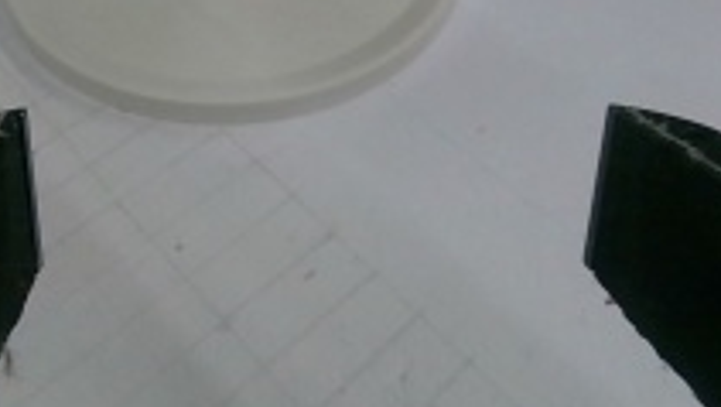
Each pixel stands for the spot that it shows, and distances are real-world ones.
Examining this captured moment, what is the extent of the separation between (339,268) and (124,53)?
114mm

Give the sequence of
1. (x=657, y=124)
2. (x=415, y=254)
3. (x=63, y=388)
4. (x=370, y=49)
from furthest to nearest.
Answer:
(x=370, y=49)
(x=415, y=254)
(x=63, y=388)
(x=657, y=124)

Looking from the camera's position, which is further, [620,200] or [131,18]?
[131,18]

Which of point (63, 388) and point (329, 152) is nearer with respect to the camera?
point (63, 388)

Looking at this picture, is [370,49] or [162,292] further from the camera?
[370,49]

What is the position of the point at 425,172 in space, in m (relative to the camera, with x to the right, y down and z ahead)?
(0.022, -0.011, 0.270)

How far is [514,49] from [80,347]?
199 millimetres

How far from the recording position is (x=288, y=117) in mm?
276

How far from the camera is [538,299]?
25.0 cm

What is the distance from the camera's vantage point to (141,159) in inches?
10.13

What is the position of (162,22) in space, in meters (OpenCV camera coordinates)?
(-0.077, -0.071, 0.278)

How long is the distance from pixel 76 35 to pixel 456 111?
148 millimetres

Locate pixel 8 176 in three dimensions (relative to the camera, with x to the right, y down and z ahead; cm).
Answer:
(-4.3, -0.3, 8.6)

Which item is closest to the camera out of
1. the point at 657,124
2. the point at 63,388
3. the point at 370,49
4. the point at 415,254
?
the point at 657,124

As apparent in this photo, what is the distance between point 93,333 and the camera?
0.730ft

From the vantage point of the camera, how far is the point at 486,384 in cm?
23.4

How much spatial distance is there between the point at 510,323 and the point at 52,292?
14.3cm

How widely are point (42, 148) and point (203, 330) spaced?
9.2cm

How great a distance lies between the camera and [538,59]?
0.30 m

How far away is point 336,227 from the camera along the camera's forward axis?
254 millimetres

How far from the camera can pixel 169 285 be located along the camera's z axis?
9.21 inches

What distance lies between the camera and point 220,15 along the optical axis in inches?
11.12

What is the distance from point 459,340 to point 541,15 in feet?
0.49
